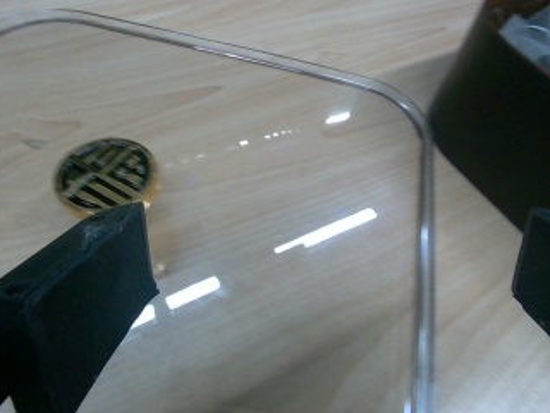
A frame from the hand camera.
- Do you think the spot at pixel 210,167 or the spot at pixel 83,236 is closer to the camera?
- the spot at pixel 83,236
- What's the 3D distance the spot at pixel 523,74 to the spot at pixel 317,152?
- 93 mm
- Depth-wise, which is further back, the spot at pixel 188,274 or the spot at pixel 317,152?
- the spot at pixel 317,152
- If you stretched a string from the spot at pixel 126,28 straight to the spot at pixel 210,167, how long would it be?
- 121 mm
- depth from camera for the spot at pixel 220,329
- 136 mm
- Of the spot at pixel 523,74 and the spot at pixel 126,28, is the latter farther from the camera?
- yep
